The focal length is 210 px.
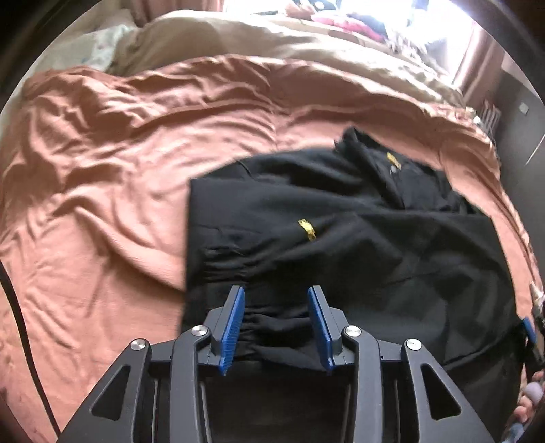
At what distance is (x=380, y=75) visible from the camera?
445mm

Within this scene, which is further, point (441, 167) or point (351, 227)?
point (441, 167)

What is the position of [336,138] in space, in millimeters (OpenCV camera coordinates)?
(105, -164, 315)

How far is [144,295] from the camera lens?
0.163 metres

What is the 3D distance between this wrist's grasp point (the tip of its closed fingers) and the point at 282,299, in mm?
28

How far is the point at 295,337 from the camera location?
0.468 ft

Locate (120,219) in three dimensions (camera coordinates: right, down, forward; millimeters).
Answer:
(-182, -19, 197)

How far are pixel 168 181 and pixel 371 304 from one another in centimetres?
26.9

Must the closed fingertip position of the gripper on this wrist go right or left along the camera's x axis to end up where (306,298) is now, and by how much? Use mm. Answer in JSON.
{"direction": "right", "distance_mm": 26}

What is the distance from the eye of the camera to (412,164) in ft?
0.994

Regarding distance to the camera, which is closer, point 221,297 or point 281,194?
point 221,297

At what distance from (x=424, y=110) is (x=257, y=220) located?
52.8 centimetres

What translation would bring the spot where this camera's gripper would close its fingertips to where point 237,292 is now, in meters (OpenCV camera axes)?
(-0.019, -0.004, -0.023)

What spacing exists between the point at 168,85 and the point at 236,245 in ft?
1.400

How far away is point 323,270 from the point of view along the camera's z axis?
0.172 meters

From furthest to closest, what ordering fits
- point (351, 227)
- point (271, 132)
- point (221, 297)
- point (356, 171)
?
point (271, 132)
point (356, 171)
point (351, 227)
point (221, 297)

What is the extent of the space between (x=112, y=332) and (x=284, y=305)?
0.167 meters

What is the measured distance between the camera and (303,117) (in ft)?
1.089

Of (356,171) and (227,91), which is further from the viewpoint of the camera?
(227,91)

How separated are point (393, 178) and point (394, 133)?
0.199 m

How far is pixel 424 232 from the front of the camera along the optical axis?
0.210 meters

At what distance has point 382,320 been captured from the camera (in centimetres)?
15.9

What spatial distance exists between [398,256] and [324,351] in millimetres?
165

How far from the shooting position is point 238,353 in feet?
0.427

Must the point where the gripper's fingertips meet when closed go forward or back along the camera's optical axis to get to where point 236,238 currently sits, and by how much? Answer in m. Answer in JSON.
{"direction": "forward", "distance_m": 0.040}

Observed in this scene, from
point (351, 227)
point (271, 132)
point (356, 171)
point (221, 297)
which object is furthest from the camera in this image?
point (271, 132)

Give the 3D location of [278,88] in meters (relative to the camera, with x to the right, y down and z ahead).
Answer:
(0.010, -0.299, 0.347)
